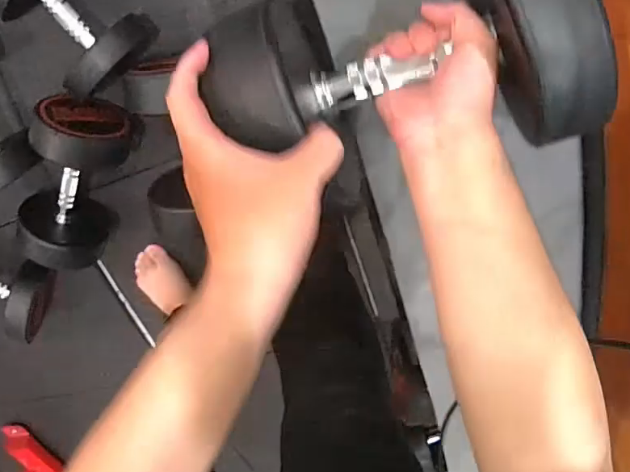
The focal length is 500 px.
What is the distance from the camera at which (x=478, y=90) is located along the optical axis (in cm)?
29.5

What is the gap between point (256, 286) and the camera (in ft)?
0.87

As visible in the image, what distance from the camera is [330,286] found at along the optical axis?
1.790 feet

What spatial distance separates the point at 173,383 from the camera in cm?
25.0

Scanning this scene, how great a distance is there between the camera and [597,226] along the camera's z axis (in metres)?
0.51

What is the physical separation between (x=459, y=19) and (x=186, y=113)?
0.638ft

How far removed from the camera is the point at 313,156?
11.52 inches

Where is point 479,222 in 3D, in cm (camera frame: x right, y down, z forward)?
(9.6, -0.7, 27.9)

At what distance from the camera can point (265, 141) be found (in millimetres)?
297

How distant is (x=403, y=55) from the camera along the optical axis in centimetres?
33.7

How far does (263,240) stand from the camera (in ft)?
0.89

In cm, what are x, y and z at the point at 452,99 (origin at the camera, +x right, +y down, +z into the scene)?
(8.8, -8.6, 30.0)

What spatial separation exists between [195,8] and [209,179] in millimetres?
563

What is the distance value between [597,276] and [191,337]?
1.677 ft

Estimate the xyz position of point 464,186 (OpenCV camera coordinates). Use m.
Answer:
(0.090, -0.029, 0.288)
